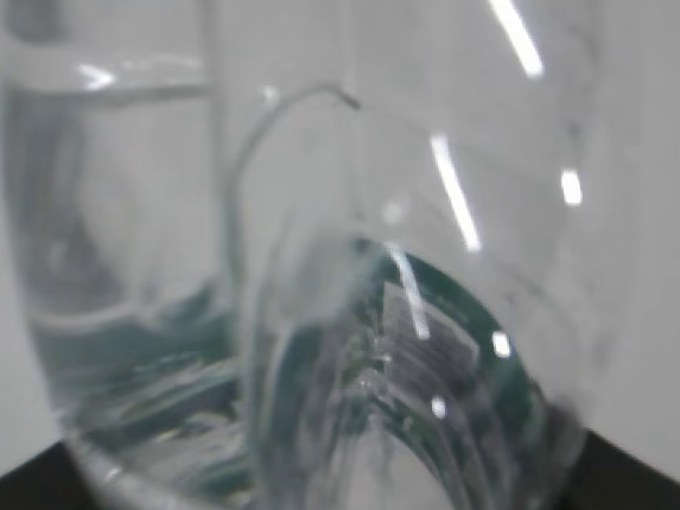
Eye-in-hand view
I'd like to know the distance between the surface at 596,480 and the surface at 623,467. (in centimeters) approx. 0.6 centimeters
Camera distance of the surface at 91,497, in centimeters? approx. 6.7 centimeters
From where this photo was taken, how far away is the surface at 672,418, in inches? approx. 10.1 inches
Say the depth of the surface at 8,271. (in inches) approx. 9.8 inches
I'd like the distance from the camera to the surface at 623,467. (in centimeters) approx. 7.5 centimeters
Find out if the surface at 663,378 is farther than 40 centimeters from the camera no
